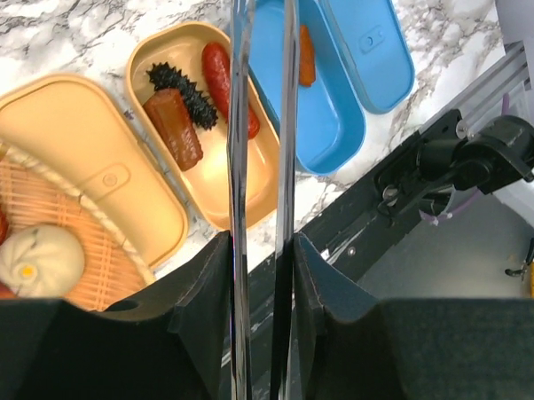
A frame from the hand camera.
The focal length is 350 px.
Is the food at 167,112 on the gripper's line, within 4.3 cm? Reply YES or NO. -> NO
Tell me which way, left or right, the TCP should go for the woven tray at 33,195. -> Going by the photo, left.
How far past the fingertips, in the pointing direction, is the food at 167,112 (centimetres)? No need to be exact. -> Approx. 16 cm.
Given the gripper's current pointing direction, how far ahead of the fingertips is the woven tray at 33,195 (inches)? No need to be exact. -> 4 in.
